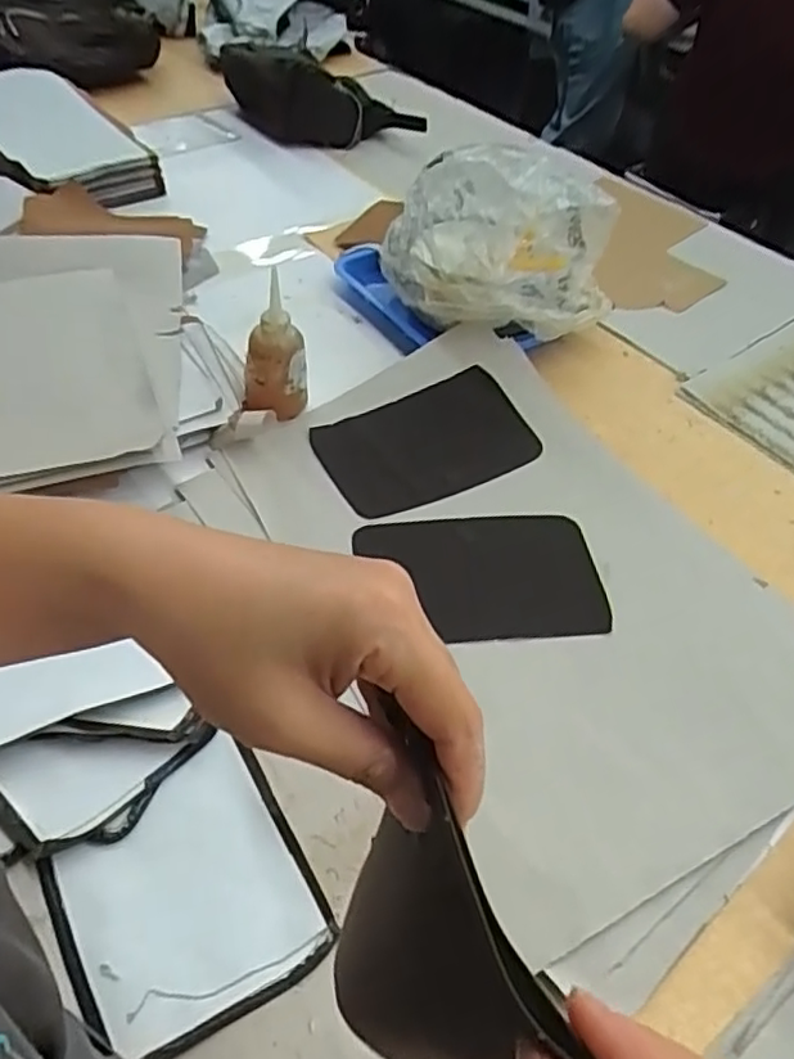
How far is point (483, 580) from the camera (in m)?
0.69
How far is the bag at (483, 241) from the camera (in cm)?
83.2
